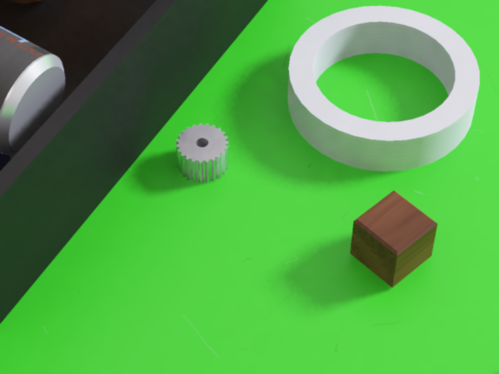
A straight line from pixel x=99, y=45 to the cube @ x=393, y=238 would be 22 cm long.
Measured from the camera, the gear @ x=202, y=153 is 64 cm away.
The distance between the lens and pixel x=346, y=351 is 58 cm.
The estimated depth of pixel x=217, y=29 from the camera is 69 cm.
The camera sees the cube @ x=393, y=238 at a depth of 59 cm.
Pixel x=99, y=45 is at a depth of 71 cm.
